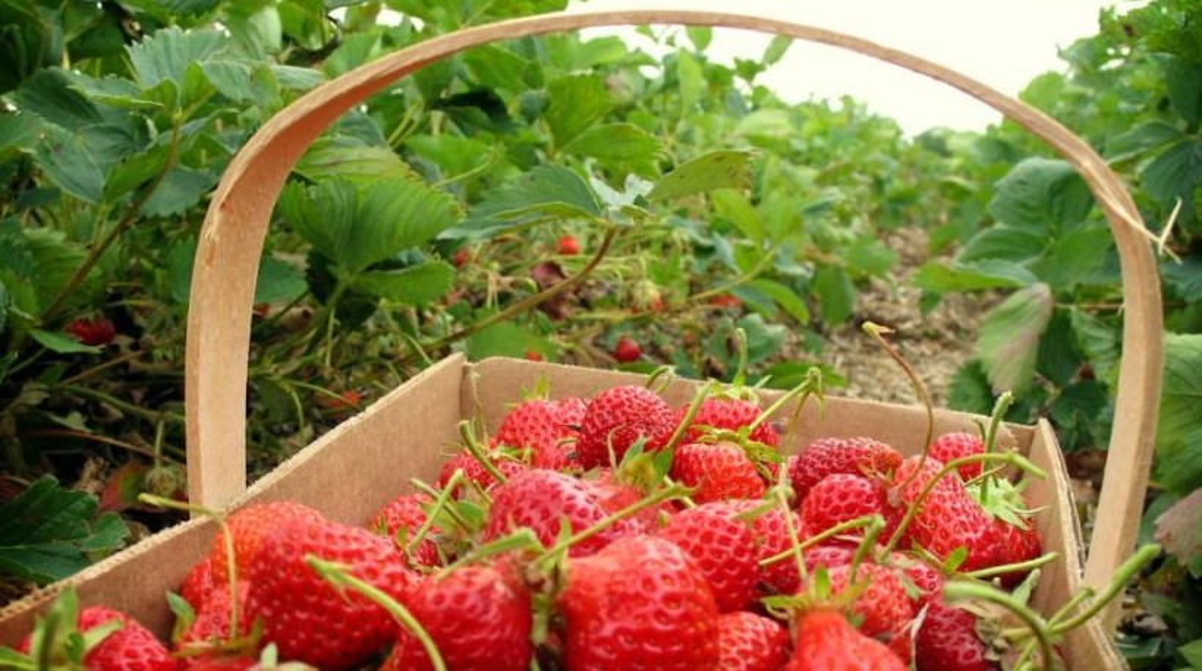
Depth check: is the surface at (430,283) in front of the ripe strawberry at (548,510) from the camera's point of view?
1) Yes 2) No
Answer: 2
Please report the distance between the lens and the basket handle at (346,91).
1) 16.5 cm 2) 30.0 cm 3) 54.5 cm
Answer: 3
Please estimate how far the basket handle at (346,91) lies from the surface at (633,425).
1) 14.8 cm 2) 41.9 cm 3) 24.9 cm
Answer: 1
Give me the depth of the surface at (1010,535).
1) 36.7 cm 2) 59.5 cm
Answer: 2
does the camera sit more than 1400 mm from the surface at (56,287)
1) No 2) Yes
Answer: 1
